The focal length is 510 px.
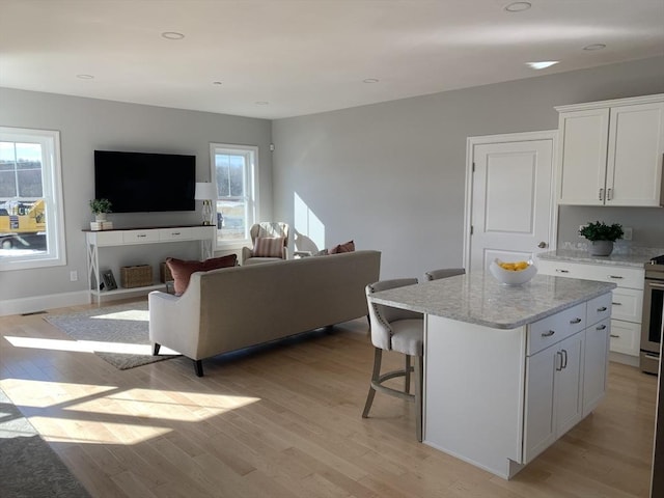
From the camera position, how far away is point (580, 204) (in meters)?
4.63

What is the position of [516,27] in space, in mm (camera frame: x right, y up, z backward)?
(1300, 1564, -3605)

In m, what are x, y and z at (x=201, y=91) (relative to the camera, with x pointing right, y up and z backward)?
(-1.52, 1.84, -5.96)

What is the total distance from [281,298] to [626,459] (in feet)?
8.86

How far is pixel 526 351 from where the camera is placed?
2393 mm

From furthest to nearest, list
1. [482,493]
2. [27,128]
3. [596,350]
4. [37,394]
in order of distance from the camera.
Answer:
[27,128] → [37,394] → [596,350] → [482,493]

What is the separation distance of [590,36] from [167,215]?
5.62 metres

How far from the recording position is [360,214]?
7.10 metres

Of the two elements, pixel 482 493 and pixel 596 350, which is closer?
pixel 482 493

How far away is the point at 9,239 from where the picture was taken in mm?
6016

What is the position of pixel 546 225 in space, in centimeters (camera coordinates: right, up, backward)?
(221, 24, -526)

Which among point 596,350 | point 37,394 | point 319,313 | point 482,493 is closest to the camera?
point 482,493

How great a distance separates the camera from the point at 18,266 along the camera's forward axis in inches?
237

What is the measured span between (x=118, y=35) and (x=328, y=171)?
4040mm

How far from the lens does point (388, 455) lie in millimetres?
2779

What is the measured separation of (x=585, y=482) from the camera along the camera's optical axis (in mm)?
2527

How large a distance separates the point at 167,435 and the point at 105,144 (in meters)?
4.72

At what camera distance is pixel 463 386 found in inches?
104

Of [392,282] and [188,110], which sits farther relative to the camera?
[188,110]

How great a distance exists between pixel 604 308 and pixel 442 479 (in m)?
1.46

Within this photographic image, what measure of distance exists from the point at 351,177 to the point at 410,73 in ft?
7.59

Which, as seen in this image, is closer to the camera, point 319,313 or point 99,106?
point 319,313

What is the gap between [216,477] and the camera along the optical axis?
8.44 ft
